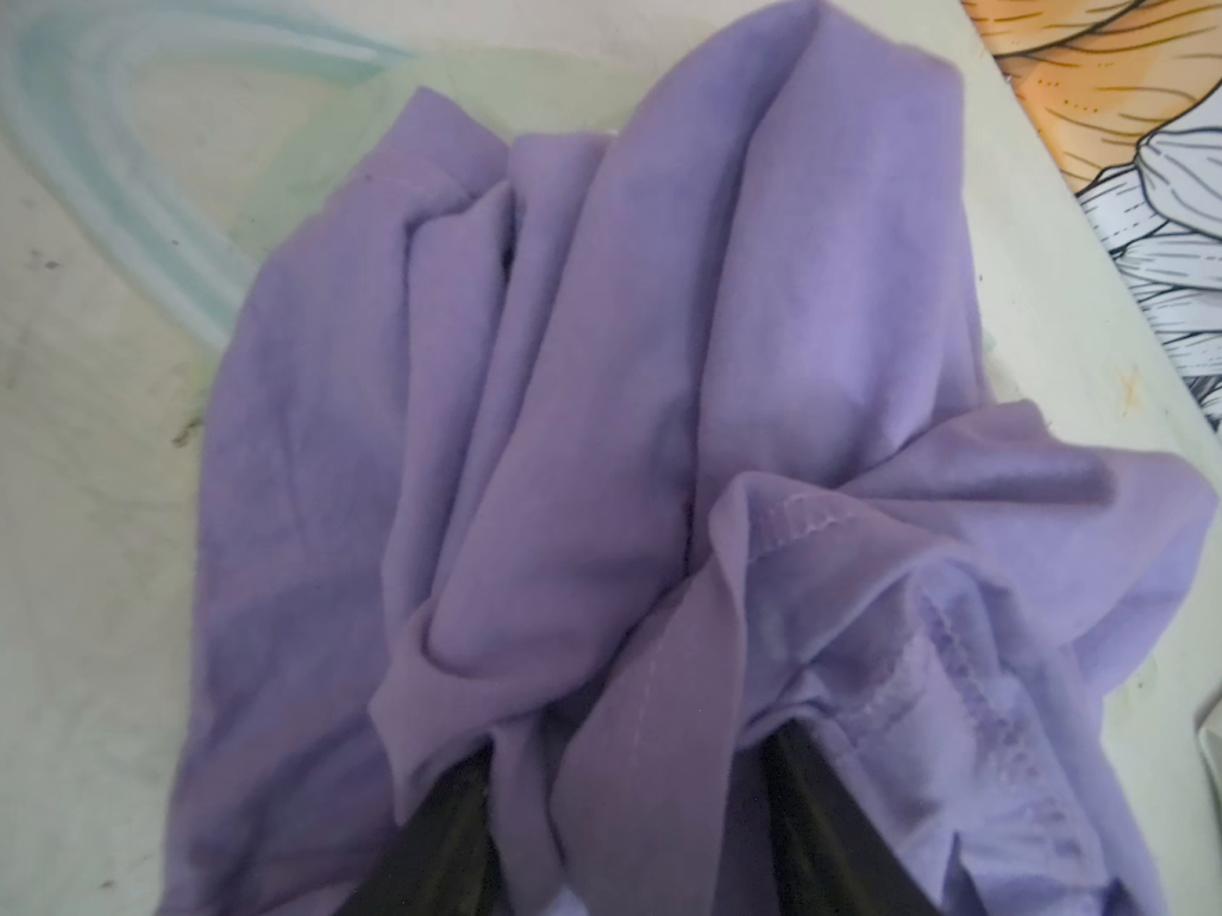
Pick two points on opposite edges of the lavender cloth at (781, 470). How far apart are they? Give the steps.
Actual size ≈ 21.5 cm
Opposite edges: (203, 470), (1190, 470)
Apparent size = 1190 - 203 = 987 px
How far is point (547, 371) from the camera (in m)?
0.090
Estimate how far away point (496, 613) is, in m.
0.083
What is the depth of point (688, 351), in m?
0.098
